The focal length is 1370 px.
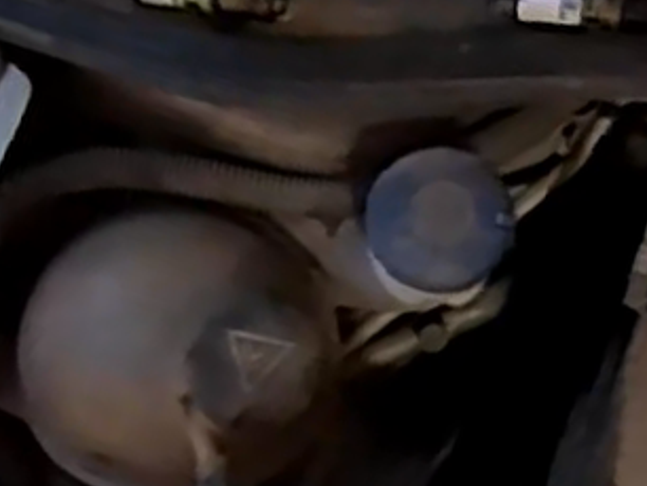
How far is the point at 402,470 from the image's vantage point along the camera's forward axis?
0.664 metres

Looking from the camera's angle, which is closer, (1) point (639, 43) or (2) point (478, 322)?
(1) point (639, 43)

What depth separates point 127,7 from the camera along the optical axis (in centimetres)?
56.1

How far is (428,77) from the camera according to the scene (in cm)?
52.0

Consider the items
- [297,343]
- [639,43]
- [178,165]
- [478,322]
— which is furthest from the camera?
[478,322]

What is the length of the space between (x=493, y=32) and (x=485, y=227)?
0.243 feet

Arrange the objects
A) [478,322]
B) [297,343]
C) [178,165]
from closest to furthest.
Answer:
[297,343] < [178,165] < [478,322]

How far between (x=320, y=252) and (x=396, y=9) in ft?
0.494

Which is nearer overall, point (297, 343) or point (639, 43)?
point (639, 43)

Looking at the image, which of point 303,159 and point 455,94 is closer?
point 455,94

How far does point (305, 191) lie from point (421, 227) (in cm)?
9.4

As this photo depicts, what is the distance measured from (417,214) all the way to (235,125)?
0.114m

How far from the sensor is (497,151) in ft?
2.006

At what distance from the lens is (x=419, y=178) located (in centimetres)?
52.8

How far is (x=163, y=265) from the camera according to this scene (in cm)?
59.0

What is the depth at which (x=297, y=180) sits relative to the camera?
612mm

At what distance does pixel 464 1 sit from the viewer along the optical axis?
0.516 meters

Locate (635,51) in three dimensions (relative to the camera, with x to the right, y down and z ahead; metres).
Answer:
(0.114, -0.070, 0.496)

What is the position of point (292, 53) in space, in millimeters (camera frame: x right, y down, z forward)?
(-11, -73, 536)

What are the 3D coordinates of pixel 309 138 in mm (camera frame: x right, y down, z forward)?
(-6, -45, 600)

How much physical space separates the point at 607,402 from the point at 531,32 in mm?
153

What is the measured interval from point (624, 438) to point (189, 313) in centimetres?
19.0

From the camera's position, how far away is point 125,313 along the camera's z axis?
1.907 feet
